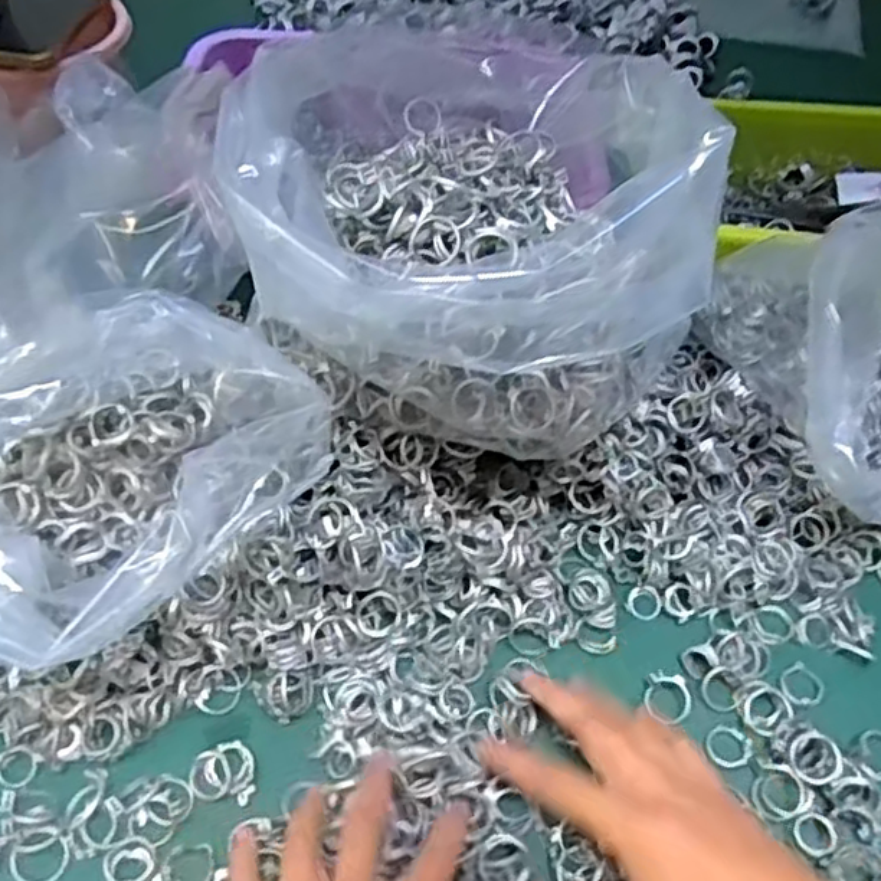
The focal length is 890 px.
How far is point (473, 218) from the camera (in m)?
0.332
